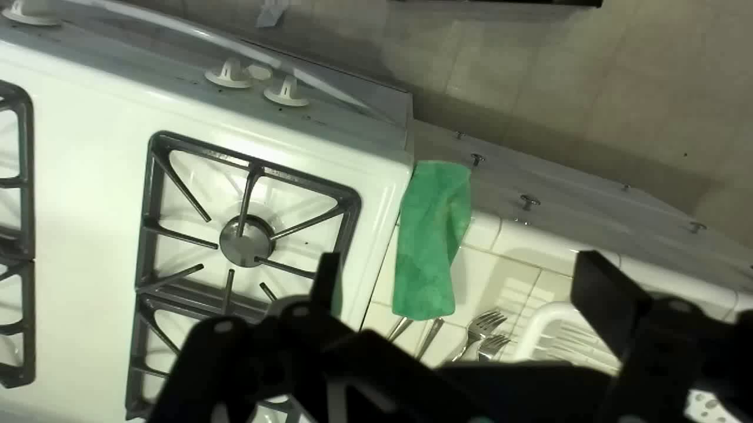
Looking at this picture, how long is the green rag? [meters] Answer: 0.199 m
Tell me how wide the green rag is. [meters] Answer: 0.077 m
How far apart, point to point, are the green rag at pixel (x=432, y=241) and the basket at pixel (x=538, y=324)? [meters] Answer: 0.144 m
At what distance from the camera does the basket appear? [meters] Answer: 0.438 m
